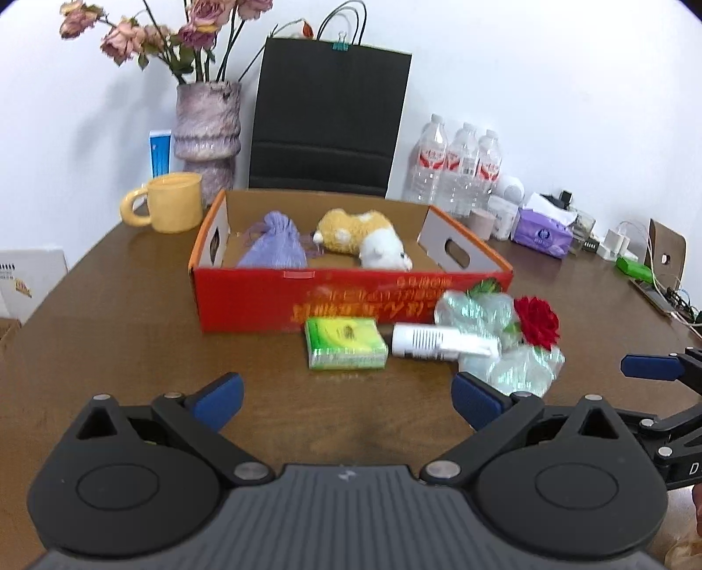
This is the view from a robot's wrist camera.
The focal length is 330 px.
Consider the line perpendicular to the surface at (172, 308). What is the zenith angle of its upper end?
0 deg
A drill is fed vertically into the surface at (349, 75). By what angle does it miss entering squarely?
86 deg
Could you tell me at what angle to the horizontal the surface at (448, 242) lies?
85 deg
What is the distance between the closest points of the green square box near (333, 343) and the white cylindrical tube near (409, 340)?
0.01 metres
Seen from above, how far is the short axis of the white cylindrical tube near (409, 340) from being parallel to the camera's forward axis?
12 deg
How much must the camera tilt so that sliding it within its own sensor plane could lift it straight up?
31 deg
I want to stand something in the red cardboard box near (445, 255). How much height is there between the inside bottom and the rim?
0.07 metres
